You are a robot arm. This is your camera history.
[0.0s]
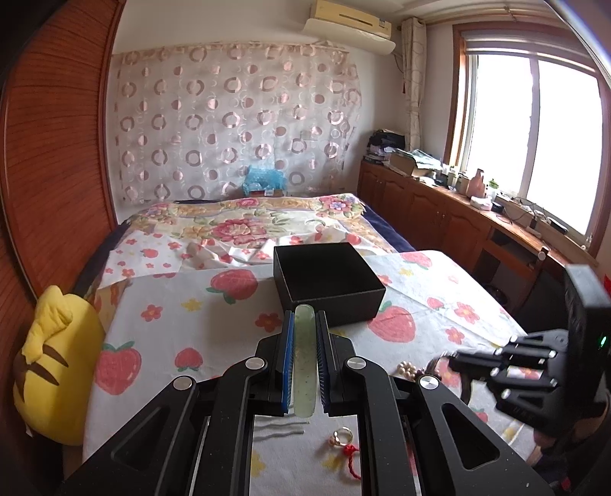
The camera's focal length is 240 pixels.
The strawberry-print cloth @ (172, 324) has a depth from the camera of 0.28 m.
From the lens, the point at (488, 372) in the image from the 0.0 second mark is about 0.14 m away.
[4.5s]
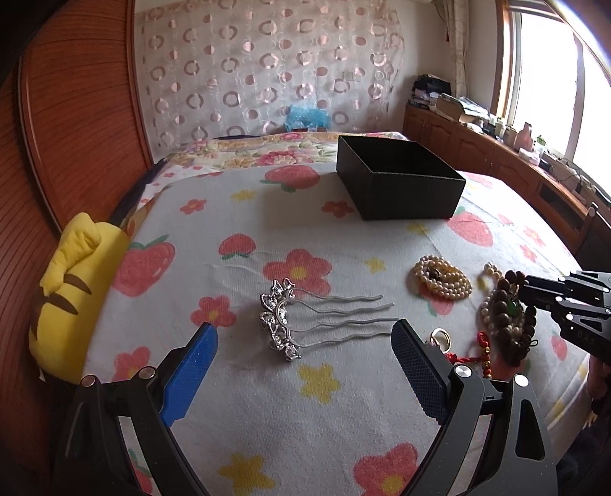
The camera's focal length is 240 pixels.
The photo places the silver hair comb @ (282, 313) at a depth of 0.15 m.
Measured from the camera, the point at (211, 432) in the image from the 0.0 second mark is 0.04 m away.
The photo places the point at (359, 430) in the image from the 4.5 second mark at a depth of 0.11 m.
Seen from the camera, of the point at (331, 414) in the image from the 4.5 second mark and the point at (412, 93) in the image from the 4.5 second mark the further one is the point at (412, 93) in the image from the 4.5 second mark.
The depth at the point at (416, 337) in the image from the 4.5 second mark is 0.09 m.
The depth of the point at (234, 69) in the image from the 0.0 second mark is 1.42 m.
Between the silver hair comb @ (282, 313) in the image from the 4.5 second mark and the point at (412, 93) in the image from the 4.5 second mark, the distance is 2.50 m.
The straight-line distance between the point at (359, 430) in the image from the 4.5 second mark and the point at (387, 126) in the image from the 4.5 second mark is 2.42 m.
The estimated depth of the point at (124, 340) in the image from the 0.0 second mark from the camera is 0.23 m.
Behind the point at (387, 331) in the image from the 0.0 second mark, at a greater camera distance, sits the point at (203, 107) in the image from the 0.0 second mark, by 1.23 m.
